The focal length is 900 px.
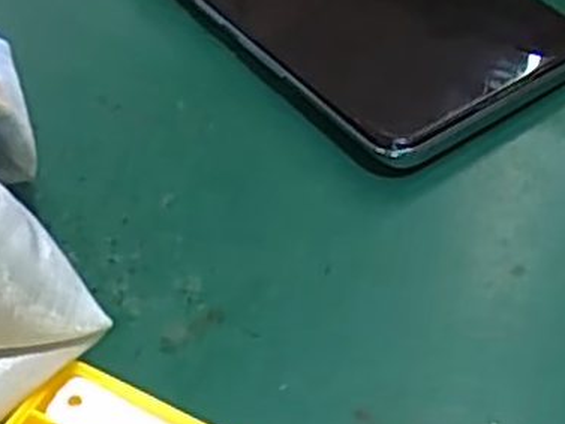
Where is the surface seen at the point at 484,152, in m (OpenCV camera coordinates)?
(0.051, -0.015, 0.224)

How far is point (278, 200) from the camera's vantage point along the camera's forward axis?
0.216 m

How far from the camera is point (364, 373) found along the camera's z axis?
18.1 cm

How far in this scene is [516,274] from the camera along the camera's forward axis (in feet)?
0.643

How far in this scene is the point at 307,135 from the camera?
0.745 ft

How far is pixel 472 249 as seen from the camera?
0.200m

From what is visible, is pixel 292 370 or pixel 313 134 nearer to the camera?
pixel 292 370

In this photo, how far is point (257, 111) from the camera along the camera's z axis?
235 millimetres

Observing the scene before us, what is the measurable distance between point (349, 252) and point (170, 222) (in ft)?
0.142

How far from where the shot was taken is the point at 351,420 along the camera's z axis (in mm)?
175

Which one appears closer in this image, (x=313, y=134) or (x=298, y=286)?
(x=298, y=286)

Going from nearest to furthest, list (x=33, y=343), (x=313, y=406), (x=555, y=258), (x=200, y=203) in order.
(x=33, y=343), (x=313, y=406), (x=555, y=258), (x=200, y=203)

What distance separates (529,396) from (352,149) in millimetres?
75

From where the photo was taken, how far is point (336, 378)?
0.592 feet

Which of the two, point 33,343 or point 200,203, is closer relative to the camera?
point 33,343

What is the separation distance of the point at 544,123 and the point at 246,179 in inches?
3.06

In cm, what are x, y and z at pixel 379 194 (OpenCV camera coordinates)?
(2.3, -0.4, 21.3)

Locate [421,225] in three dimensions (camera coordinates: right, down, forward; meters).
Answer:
(0.032, 0.003, 0.206)

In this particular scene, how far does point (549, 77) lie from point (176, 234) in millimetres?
102

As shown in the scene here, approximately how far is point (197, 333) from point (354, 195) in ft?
0.168

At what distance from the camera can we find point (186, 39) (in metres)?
0.254

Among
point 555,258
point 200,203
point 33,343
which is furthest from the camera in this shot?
point 200,203
